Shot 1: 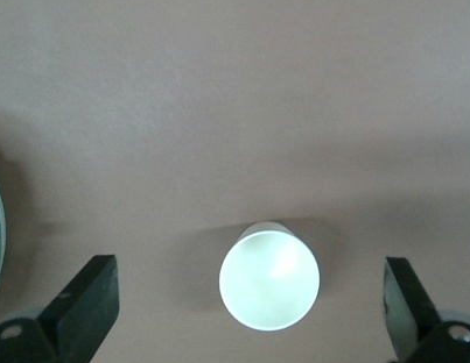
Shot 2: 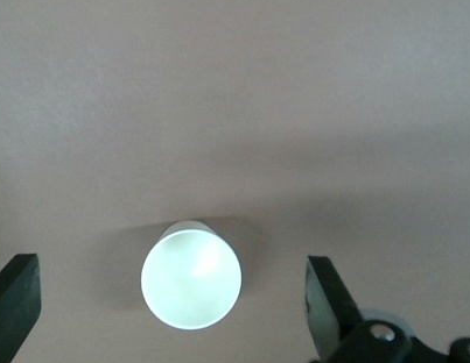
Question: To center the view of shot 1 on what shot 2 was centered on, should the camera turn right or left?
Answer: right

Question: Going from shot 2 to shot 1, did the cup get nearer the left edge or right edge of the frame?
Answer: right edge

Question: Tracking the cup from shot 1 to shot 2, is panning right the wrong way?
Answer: yes

